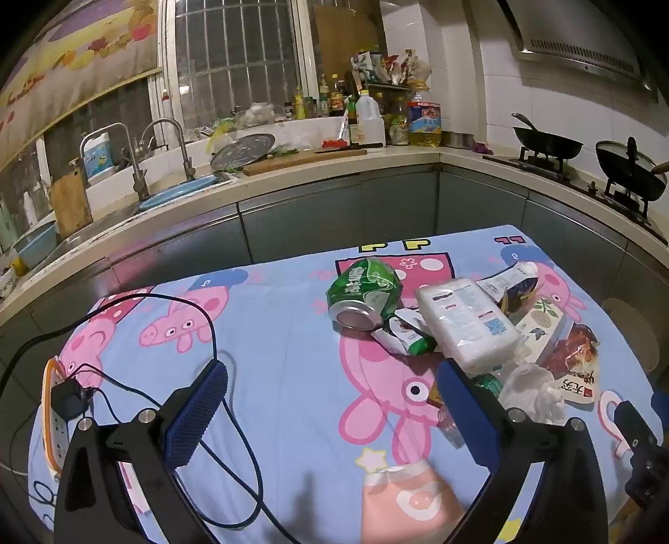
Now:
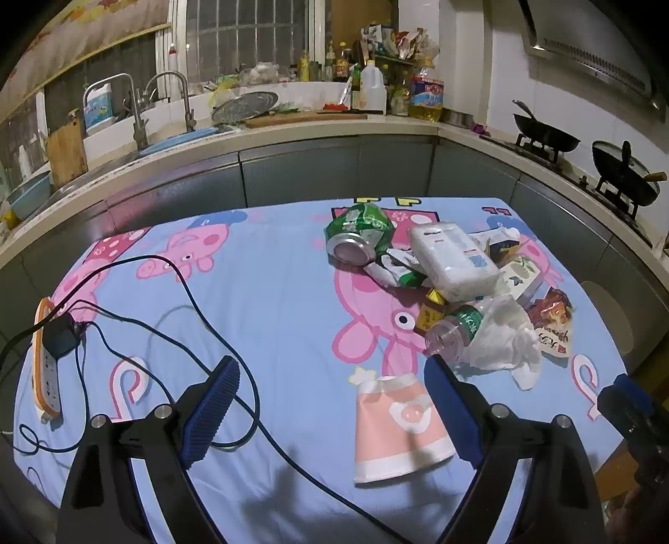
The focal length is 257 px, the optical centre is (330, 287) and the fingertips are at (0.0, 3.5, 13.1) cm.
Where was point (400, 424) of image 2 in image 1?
[407, 512]
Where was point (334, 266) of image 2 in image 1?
[339, 333]
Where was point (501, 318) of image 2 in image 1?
[522, 385]
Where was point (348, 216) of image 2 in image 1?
[352, 275]
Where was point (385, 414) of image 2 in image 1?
[391, 503]
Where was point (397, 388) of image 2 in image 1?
[405, 478]
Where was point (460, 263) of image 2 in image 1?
[475, 334]
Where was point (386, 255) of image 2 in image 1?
[395, 318]
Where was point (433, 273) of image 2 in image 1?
[446, 347]
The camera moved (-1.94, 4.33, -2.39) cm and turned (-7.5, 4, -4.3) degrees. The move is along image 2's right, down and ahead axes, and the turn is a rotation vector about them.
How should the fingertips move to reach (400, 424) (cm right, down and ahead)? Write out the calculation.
In image 1: (407, 512)
Lens distortion: too large to triangulate
Depth by eye ~ 17.6 cm
Right of the camera ~ 5.4 cm
Down from the camera ~ 10.7 cm
Offset = (right, down, depth) - fingertips = (5.4, 10.7, 17.6) - (0.0, 3.5, 13.1) = (5.4, 7.2, 4.5) cm
Between the fingers? no
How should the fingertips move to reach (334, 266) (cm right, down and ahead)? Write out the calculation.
In image 1: (339, 333)
Lens distortion: small
Corrected for the turn = (339, 333) rotated by (7.5, -4, 4.3) degrees = (319, 299)
Shift in y = 299 - 266 = 33 px
Pixels from centre = 299 - 287 = 12 px
Depth = (focal length * move down - pixels from centre * move ahead) / shift = (257 * 4.33 - 12 * (-2.39)) / 33 = (1112.81 - (-28.68)) / 33 = 1141.49 / 33 = 34.6 cm
Right of the camera = (x - centre x) * depth / focal length = (334 - 330) * 34.6 / 257 = 0.5 cm
Down from the camera = (y - centre y) * depth / focal length = (266 - 287) * 34.6 / 257 = -2.8 cm
Offset = (right, down, depth) - fingertips = (0.5, -2.8, 34.6) - (0.0, 3.5, 13.1) = (0.5, -6.3, 21.5) cm
Between the fingers? no
